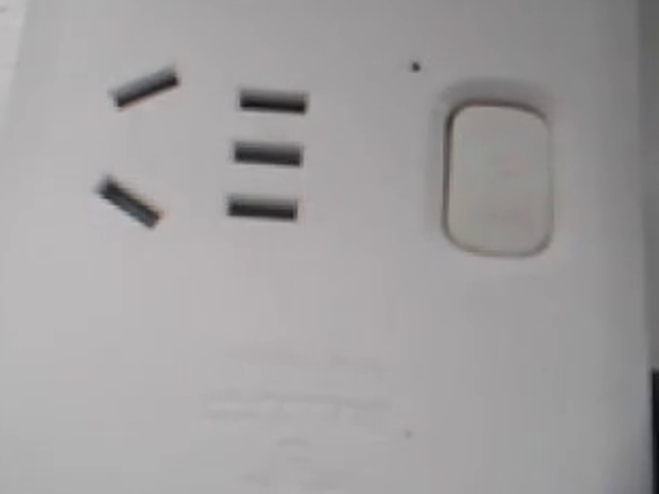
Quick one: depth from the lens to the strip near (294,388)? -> 99 mm.
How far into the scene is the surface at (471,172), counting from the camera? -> 107 mm.
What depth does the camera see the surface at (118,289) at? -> 101 mm.
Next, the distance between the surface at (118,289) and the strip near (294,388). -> 19 mm.
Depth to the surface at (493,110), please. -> 110 mm.
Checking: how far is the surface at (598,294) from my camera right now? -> 104 mm.
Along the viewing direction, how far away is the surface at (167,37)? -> 110 mm.
